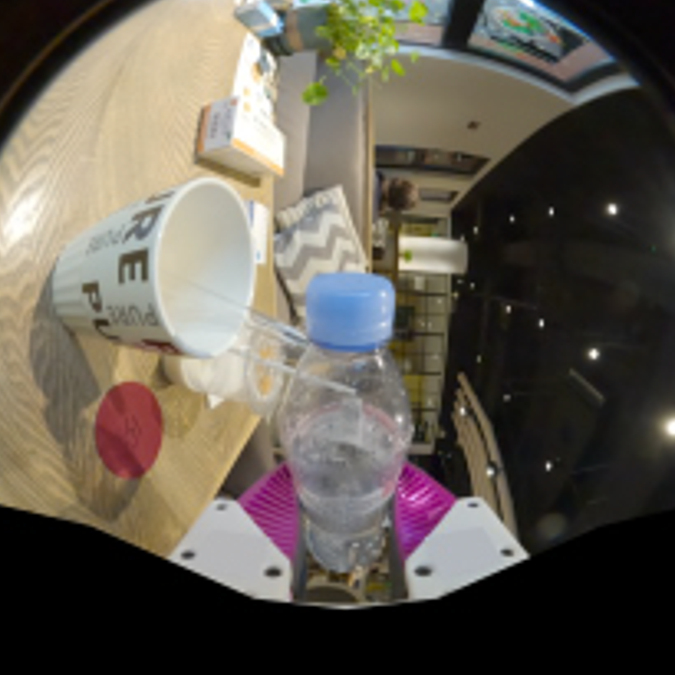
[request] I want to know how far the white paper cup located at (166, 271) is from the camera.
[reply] It's roughly 15.3 centimeters from the lens.
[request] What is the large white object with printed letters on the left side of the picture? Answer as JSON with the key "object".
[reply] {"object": "cup"}
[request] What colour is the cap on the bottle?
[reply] Blue
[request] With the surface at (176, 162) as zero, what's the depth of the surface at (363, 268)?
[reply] By about 111.8 centimeters.
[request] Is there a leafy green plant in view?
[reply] Yes, there is
